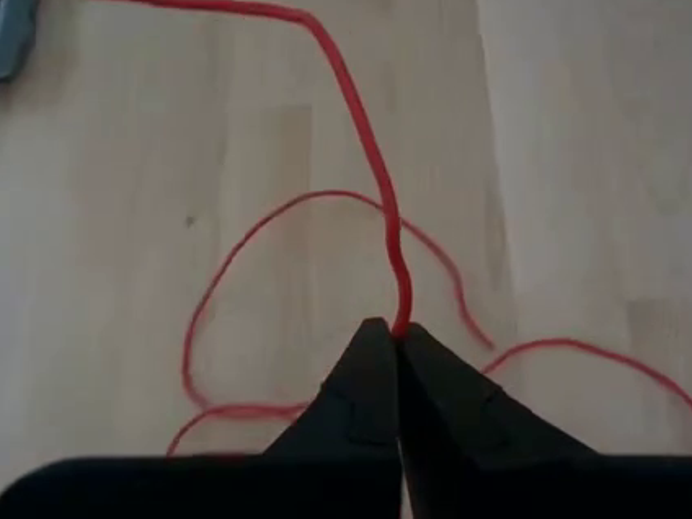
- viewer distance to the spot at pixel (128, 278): 9.8 inches.
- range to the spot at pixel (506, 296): 8.6 inches.
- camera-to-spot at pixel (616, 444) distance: 7.6 inches.
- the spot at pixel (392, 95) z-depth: 10.1 inches.
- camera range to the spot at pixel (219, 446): 8.6 inches.
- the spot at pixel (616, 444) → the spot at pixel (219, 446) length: 6.1 inches.
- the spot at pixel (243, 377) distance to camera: 8.9 inches.
